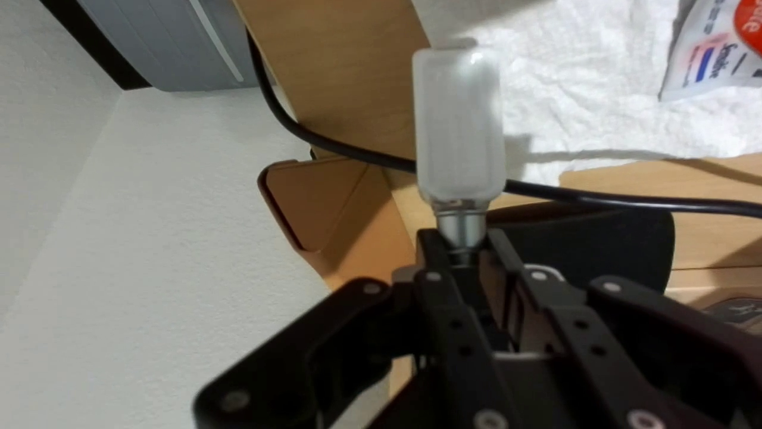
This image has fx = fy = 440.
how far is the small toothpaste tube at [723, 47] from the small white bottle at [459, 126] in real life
114 millimetres
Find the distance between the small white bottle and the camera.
151 millimetres
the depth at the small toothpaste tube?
171 millimetres
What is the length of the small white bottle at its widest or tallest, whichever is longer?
71 millimetres
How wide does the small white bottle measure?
31 millimetres
